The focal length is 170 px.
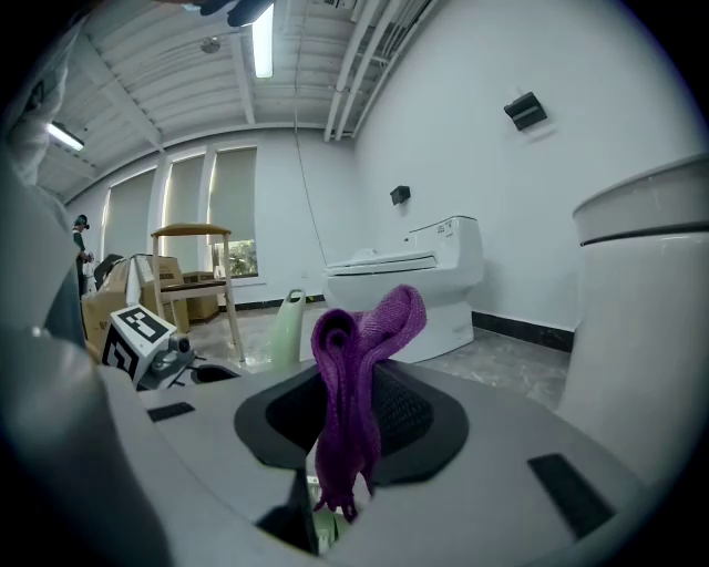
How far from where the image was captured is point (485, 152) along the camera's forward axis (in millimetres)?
636

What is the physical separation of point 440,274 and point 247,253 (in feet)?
7.673

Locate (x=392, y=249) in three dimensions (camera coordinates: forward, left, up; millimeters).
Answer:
(1722, -369, 326)

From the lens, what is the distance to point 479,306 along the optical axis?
87.0 centimetres

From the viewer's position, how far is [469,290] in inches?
26.79

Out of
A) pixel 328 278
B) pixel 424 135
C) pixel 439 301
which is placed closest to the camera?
pixel 328 278

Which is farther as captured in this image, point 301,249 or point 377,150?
point 301,249

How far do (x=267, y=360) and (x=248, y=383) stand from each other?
0.880 meters

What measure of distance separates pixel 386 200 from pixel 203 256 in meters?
2.456

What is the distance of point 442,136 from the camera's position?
85.8cm

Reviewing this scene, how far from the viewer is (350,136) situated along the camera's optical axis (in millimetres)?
2239

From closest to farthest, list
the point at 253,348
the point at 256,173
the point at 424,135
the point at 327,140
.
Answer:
the point at 253,348, the point at 424,135, the point at 256,173, the point at 327,140

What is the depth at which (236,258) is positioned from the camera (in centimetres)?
199.2

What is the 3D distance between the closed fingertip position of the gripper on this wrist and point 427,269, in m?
0.553

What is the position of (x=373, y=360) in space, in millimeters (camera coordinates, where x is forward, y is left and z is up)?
(92, -10, -47)

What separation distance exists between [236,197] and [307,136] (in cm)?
144.6

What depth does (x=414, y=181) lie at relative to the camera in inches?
48.57

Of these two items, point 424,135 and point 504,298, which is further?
point 424,135

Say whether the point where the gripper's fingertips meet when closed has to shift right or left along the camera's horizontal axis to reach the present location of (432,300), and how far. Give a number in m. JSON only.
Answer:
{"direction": "right", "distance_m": 0.316}

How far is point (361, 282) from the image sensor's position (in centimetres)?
56.2

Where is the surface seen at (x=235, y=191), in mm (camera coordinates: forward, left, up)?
(1908, 1746, 1282)

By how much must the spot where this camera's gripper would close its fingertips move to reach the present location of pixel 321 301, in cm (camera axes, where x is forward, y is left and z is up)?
(214.4, 48.4, -23.8)

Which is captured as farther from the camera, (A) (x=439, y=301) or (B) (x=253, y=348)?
(B) (x=253, y=348)

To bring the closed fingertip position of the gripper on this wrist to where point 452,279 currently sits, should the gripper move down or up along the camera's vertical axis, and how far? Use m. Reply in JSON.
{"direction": "up", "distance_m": 0.057}

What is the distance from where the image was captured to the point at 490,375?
1.514 feet

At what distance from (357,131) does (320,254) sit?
1973mm

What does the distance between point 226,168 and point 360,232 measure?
229.1cm
